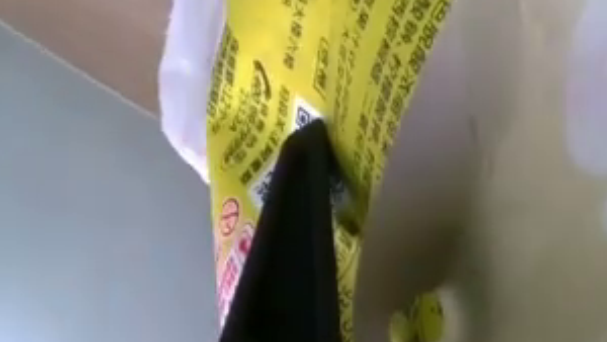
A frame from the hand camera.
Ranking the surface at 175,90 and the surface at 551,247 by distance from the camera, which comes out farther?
the surface at 175,90
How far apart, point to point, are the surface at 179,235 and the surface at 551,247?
1.37m
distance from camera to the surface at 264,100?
0.15m
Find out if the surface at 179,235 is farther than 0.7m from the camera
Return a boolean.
true
